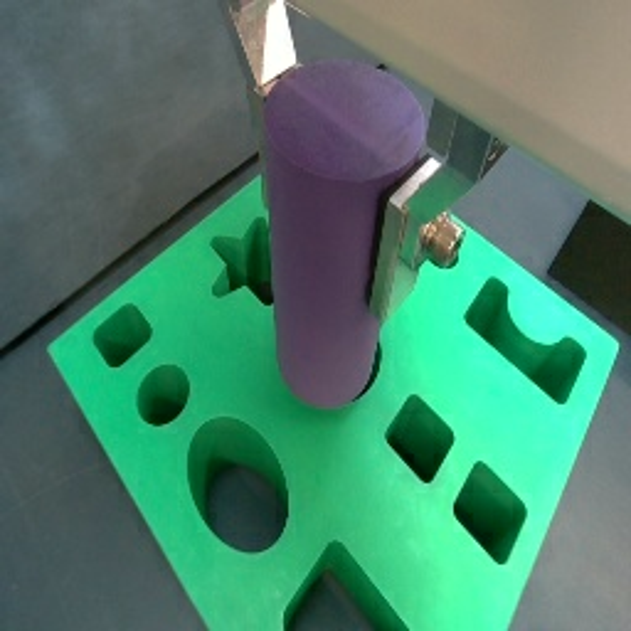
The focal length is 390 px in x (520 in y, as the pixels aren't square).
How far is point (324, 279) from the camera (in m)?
0.128
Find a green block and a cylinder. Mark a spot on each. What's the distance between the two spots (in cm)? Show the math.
Green block: pixel (432, 499), depth ≈ 17.7 cm
Cylinder: pixel (338, 134), depth ≈ 11.4 cm
Difference in the image plane ≈ 11.4 cm
Depth difference = 17.7 − 11.4 = 6.3 cm
Distance = √(difference in the image plane² + depth difference²) = √(11.4² + 6.3²) = 13.0 cm
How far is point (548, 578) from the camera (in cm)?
20.8
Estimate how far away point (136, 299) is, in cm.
22.4
